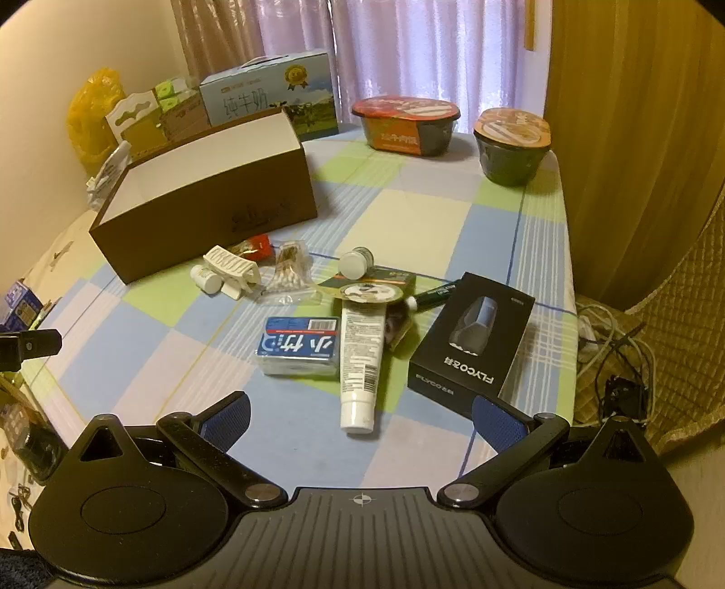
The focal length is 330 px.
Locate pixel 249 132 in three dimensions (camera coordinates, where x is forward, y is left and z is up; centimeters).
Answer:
(57.0, 21.7, 35.4)

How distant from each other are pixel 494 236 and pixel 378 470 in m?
0.336

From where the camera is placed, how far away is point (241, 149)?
591 mm

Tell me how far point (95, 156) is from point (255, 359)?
1.701 m

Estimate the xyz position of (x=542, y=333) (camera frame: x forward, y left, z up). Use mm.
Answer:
(332, -196, -21)

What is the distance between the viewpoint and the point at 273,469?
0.272 m

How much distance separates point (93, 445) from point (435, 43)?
1.584 meters

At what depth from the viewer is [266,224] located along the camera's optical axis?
0.476 metres

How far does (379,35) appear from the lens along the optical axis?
113.4 centimetres

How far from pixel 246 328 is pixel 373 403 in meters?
0.182

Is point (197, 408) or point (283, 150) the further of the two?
point (283, 150)

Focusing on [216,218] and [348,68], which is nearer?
[216,218]

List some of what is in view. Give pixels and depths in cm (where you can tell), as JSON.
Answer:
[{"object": "blue-labelled clear pack", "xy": [298, 350]}, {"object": "shaver pictured", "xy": [471, 344], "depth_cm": 28.2}]

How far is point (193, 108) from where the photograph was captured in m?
1.163

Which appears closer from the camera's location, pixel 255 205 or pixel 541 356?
pixel 541 356

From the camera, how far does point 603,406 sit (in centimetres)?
55.0

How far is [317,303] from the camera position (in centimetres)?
39.3

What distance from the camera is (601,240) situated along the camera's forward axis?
69.5 cm
